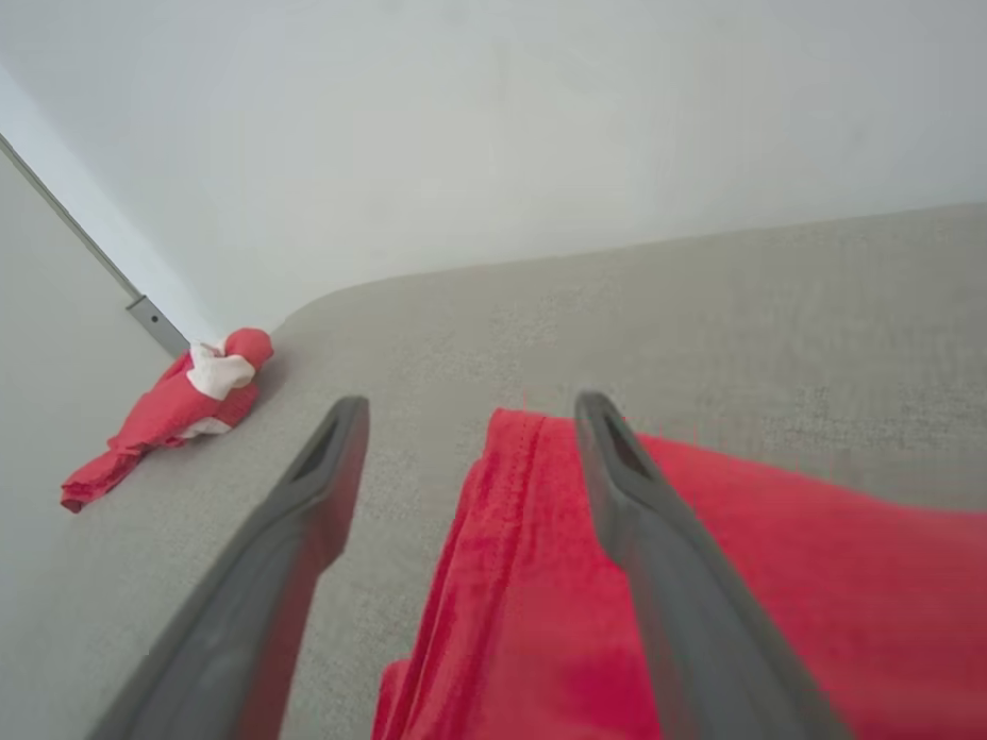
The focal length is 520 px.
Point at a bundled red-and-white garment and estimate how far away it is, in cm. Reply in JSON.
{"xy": [198, 401], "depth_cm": 38.0}
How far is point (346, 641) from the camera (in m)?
0.21
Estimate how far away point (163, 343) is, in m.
0.99
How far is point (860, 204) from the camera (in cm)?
40.8
